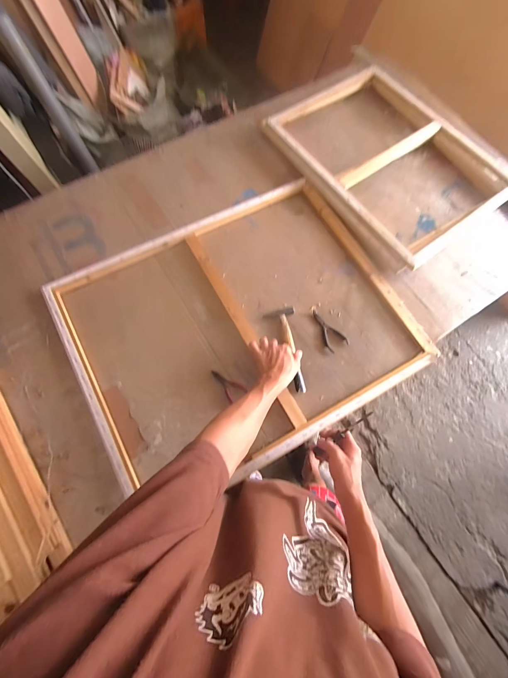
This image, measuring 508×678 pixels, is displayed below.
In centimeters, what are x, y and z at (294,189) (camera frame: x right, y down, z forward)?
(11.5, -43.1, 80.7)

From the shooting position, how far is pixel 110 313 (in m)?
0.664

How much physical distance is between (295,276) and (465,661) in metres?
1.674

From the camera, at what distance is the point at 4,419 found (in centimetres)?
57.3

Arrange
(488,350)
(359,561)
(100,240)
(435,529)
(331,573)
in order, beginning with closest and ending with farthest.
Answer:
(331,573), (359,561), (100,240), (435,529), (488,350)

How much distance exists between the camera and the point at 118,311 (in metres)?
0.665

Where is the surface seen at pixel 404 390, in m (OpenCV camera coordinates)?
(0.790, 0.271, 1.471)

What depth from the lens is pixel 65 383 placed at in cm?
64.0

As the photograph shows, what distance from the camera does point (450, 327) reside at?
711 millimetres

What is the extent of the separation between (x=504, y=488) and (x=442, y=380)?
1.778 feet

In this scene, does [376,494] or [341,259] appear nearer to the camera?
[341,259]

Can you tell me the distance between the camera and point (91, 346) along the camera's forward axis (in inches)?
25.61

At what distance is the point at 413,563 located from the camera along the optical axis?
121.7 cm

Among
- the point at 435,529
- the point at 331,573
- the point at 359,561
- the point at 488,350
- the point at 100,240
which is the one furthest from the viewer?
the point at 488,350

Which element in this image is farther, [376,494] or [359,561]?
[376,494]

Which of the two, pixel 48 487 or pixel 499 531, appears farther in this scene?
pixel 499 531

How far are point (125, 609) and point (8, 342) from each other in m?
0.693

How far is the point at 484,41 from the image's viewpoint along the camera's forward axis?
4.961 ft

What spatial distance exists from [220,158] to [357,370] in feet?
2.400

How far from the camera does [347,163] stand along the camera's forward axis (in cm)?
88.1

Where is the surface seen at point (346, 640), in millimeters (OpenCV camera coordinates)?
(79, 259, 240)

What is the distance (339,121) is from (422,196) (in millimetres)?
371

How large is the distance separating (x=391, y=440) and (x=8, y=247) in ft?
5.405
